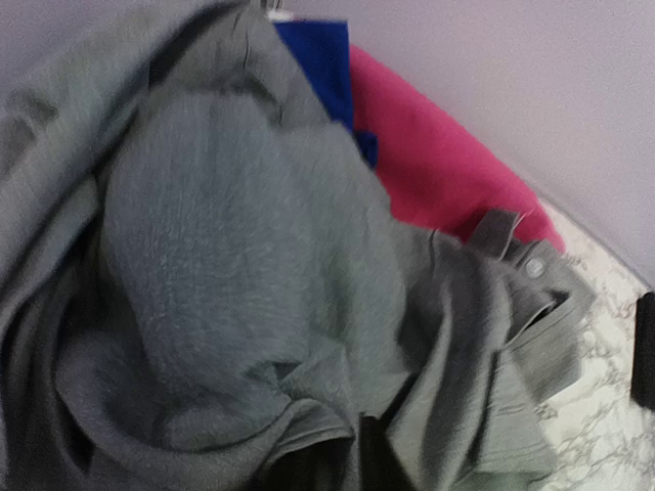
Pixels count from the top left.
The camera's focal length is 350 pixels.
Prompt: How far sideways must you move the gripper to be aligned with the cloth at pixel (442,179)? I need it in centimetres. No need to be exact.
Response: Something like 8 cm to the right.

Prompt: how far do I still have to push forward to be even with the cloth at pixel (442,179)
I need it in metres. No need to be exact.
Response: About 0.18 m, forward only.

